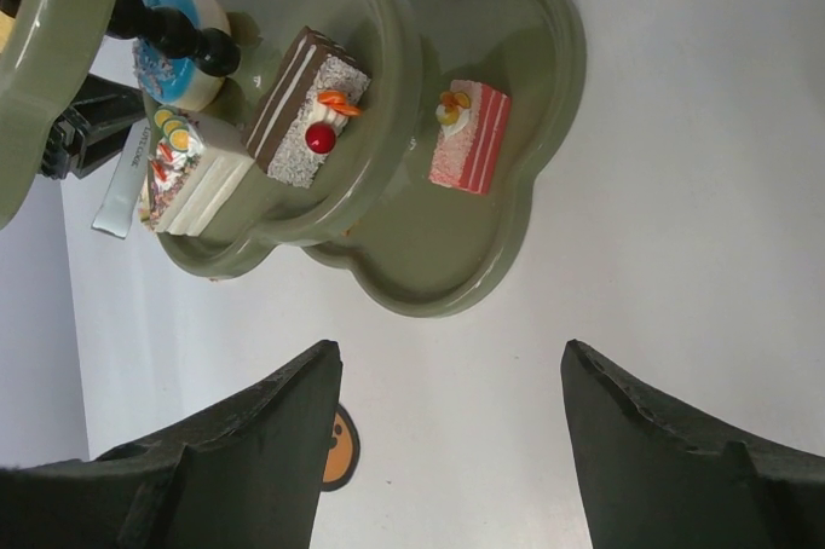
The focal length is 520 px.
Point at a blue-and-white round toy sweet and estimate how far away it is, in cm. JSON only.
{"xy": [176, 84], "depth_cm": 28.6}
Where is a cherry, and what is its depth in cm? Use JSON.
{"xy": [322, 138], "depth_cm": 22.4}
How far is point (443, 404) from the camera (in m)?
0.374
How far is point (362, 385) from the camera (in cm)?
42.1
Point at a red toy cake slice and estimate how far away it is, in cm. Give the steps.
Pixel: (472, 111)
Opposite edges: (453, 187), (481, 83)
Size in the image = √((481 − 453)² + (187 − 83)²) = 108 px
Physical size ≈ 6.4 cm
Depth = focal length × physical size / size in the image = 520 × 6.4 / 108 = 30.8 cm
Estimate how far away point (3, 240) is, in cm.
78.8
